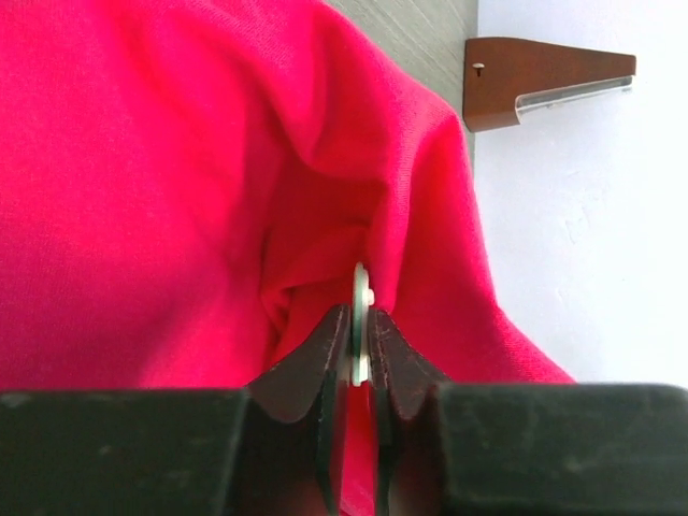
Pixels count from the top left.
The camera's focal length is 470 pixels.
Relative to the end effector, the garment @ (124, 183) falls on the left.
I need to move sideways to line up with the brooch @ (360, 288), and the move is 0.2 centimetres to the right.
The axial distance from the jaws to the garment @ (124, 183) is 2.5 centimetres.
